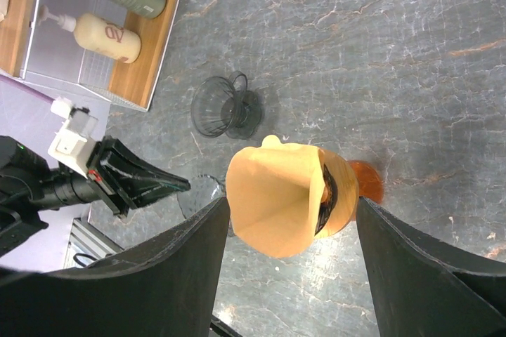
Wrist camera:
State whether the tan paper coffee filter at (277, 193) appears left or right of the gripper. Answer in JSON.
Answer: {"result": "left"}
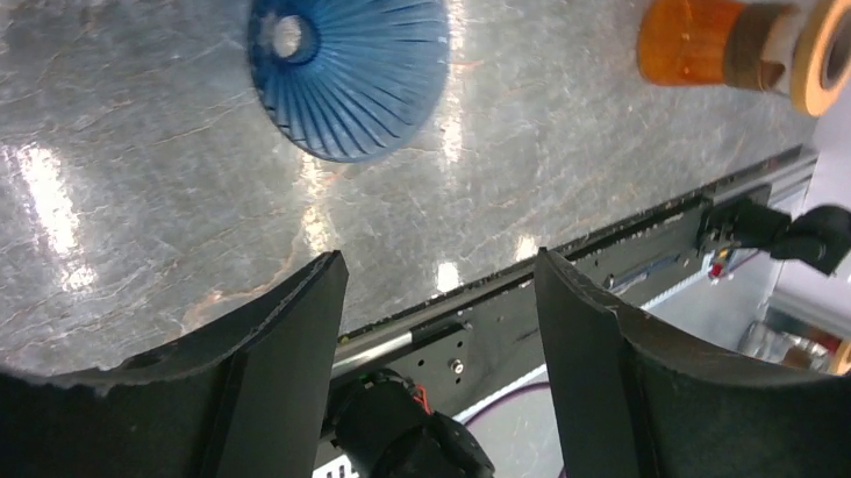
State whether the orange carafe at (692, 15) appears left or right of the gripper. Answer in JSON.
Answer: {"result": "right"}
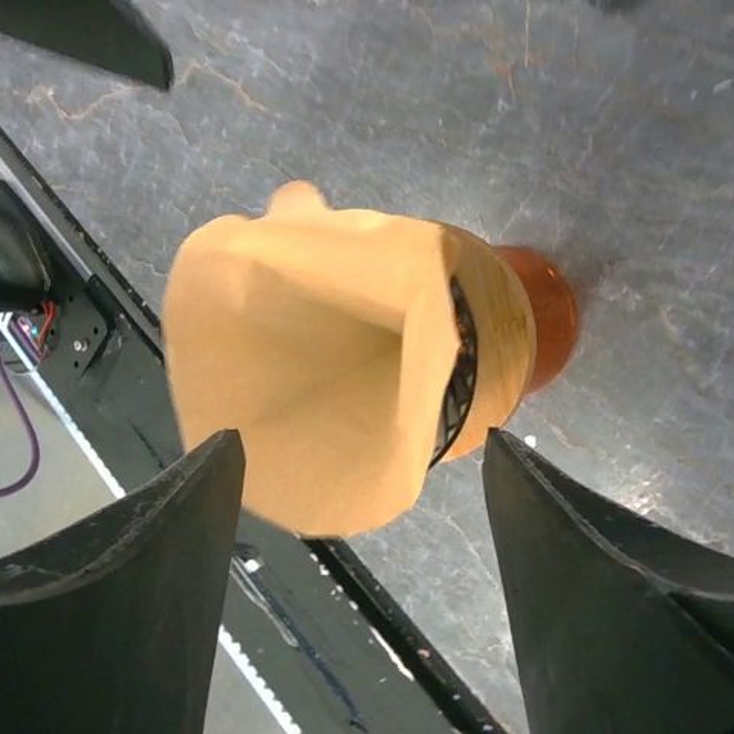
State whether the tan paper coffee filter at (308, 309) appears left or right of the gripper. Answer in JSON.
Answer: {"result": "left"}
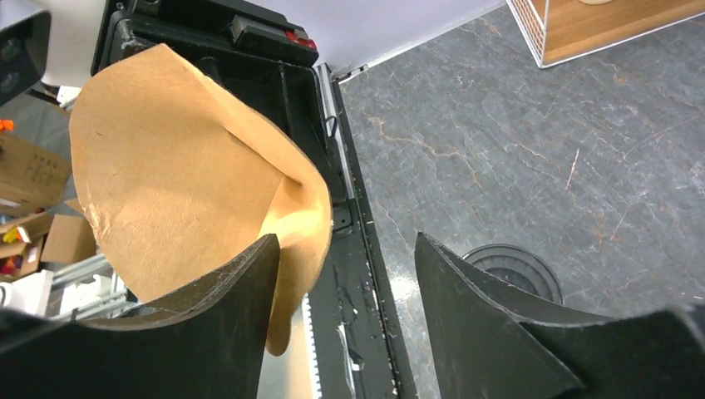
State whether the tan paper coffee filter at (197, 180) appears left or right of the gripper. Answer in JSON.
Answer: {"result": "left"}
